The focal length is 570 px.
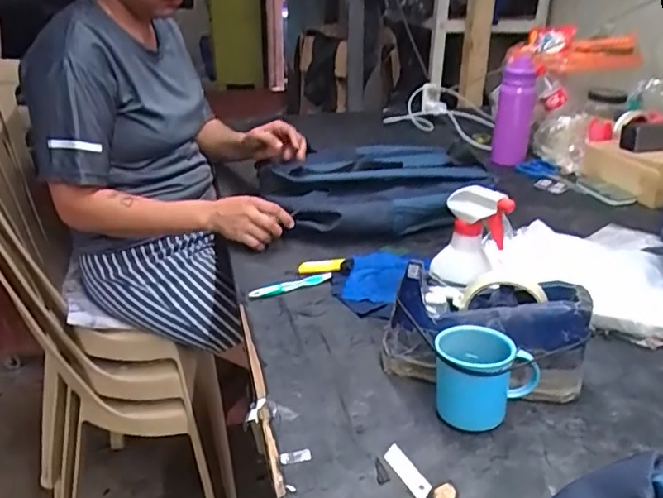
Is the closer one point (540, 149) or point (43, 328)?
point (43, 328)

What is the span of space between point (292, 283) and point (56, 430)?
2.445ft

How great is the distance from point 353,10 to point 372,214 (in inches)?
37.54

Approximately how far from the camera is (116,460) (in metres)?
1.583

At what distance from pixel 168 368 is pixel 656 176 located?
3.233 feet

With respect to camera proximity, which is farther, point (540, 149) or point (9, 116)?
point (540, 149)

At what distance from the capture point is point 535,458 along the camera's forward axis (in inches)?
21.08

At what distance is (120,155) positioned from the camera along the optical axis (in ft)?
3.119

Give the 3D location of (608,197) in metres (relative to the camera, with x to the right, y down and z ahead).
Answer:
(0.536, -0.100, 1.105)

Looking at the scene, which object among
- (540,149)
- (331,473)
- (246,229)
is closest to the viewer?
(331,473)

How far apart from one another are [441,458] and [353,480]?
0.088 metres

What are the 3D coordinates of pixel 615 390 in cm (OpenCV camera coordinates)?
(30.8, 15.3, 61.8)

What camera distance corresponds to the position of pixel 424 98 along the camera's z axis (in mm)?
1548

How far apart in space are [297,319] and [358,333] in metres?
0.083

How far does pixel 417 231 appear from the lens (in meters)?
0.934

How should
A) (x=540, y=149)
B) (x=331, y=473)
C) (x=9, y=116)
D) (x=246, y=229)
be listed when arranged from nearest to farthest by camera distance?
(x=331, y=473)
(x=246, y=229)
(x=9, y=116)
(x=540, y=149)

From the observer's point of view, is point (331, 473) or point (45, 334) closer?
point (331, 473)

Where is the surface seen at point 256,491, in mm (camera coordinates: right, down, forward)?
(-193, 627, 1474)

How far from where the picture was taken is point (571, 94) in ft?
4.317

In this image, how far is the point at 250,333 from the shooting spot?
0.705 metres

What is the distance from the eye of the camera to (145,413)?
113.1cm

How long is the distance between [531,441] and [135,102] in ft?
2.489

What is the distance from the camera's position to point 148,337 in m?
1.046
